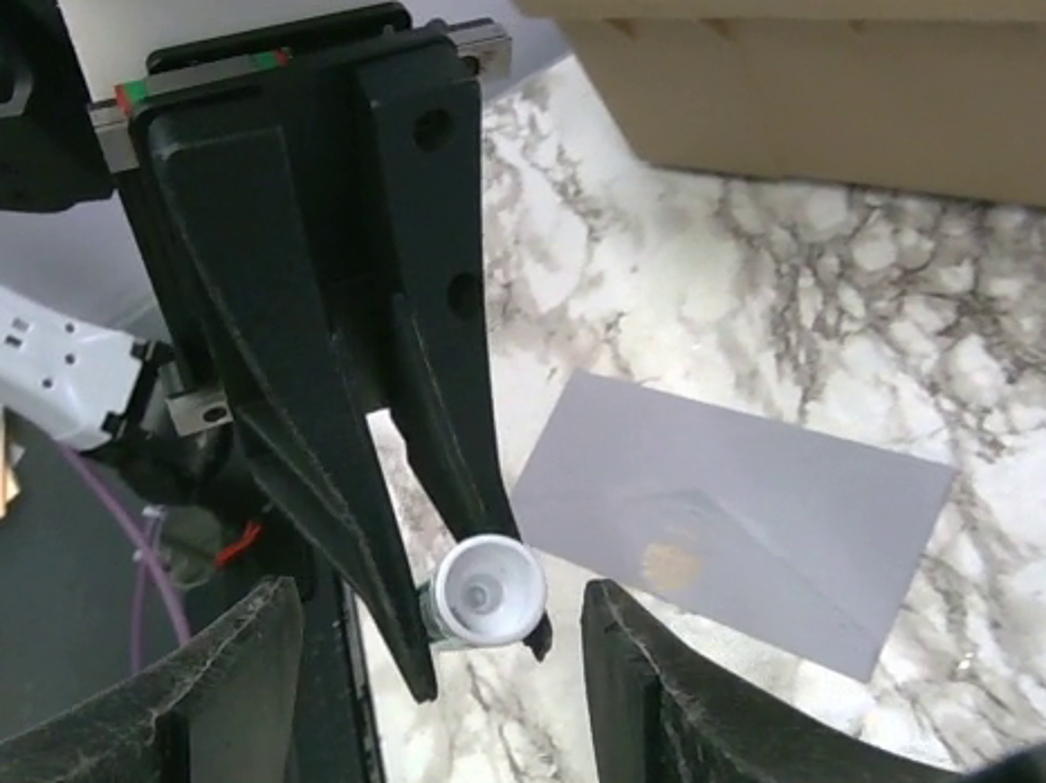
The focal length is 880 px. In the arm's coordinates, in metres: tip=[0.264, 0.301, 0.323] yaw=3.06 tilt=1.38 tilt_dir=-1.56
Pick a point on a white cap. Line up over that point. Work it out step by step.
White cap: at (490, 586)
Spot straight below the gripper: (448, 603)
Gap right in the picture ≈ 0.007 m
Gap up in the picture ≈ 0.003 m
Picture right, in the arm's axes = (cos(yaw), sin(yaw)) = (cos(3.06), sin(3.06)) = (-0.997, 0.082)
Picture up, in the arm's axes = (-sin(yaw), cos(yaw)) = (-0.082, -0.997)
Move = gap right * picture right + gap up * picture up = 0.007 * (-0.997, 0.082) + 0.003 * (-0.082, -0.997) = (-0.007, -0.002) m
New position = tip + move = (0.264, 0.301) + (-0.007, -0.002) = (0.257, 0.299) m
Length of the move = sqrt((-0.007)^2 + (-0.002)^2) = 0.007 m
Lined up before moving (within 0.02 m)? 0.007 < 0.02, so yes
